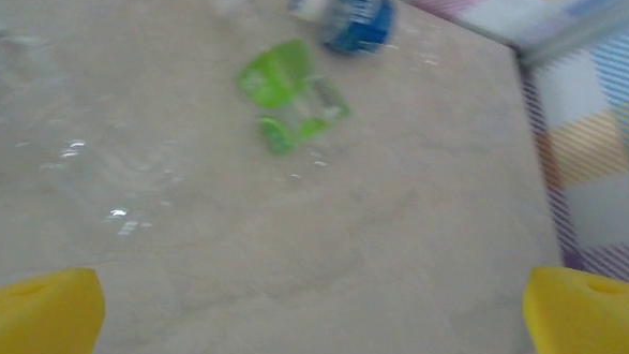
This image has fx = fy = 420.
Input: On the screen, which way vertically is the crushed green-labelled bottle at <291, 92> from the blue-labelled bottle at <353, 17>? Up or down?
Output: down
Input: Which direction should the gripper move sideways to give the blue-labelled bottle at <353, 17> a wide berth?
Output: left
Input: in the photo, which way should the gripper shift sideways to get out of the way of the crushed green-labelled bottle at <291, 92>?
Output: right
